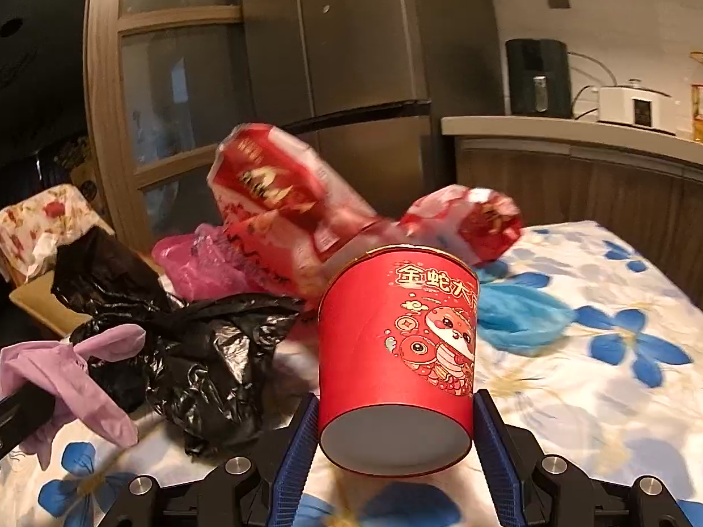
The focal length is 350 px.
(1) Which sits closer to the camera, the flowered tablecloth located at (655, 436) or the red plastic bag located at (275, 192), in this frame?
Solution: the flowered tablecloth
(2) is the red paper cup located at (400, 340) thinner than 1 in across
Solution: nope
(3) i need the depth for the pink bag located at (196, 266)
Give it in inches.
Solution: about 7.9 in
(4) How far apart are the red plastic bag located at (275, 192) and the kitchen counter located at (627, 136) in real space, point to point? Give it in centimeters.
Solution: about 78.0 cm
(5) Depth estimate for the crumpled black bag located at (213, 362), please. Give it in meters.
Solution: about 0.150 m
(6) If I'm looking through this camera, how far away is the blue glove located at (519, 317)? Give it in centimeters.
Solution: about 21.2 cm
